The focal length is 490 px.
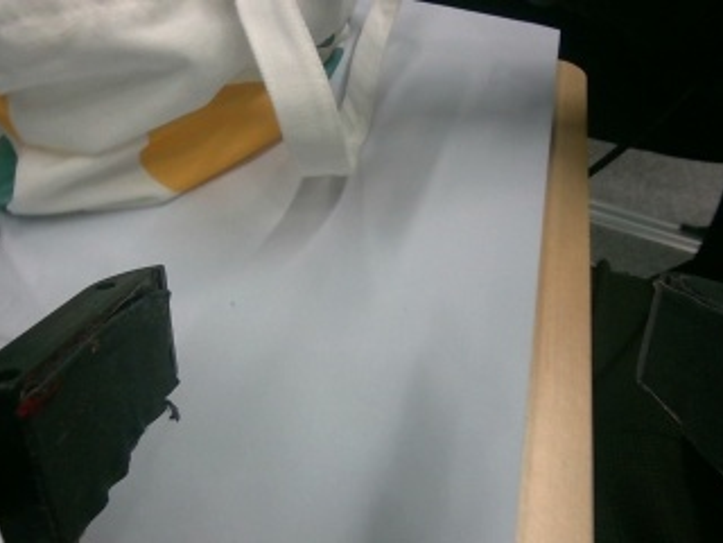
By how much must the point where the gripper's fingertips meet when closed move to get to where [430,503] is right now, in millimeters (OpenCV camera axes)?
(14, 73, 57)

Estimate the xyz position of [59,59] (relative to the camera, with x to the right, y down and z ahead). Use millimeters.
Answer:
(-113, -79, 182)

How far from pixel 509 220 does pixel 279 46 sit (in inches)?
6.05

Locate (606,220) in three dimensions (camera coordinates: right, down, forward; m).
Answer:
(0.622, -0.129, 1.240)

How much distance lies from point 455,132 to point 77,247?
0.234m

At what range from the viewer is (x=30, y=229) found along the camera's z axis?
235 mm

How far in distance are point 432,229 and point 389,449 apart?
0.123 m

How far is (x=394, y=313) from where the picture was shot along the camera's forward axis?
0.734 feet

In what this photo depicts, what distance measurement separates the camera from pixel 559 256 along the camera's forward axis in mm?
268

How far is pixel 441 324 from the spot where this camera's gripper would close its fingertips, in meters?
0.113

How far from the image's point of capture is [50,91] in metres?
0.195

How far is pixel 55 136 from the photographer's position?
8.38 inches

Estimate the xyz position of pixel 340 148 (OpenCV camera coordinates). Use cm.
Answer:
(-0.9, -5.1, 20.4)

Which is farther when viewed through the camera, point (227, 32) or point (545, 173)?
point (545, 173)

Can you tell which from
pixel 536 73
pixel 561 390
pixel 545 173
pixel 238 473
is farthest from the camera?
pixel 536 73

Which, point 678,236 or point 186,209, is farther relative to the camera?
point 678,236

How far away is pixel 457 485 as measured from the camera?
0.175 metres

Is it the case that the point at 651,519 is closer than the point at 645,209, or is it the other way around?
the point at 651,519

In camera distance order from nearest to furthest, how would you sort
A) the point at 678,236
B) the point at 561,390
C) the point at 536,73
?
the point at 561,390 → the point at 536,73 → the point at 678,236

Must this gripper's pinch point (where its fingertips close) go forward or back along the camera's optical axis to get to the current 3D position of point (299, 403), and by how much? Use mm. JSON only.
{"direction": "forward", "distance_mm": 77}

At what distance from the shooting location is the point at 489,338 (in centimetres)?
21.9

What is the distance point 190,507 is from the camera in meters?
0.162

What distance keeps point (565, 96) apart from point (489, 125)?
110mm

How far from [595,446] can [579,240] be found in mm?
115

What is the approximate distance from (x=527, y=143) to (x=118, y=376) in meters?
0.309

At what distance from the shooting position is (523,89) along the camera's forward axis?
14.80 inches

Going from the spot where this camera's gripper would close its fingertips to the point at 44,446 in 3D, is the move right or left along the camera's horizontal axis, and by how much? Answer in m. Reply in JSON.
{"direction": "left", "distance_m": 0.049}
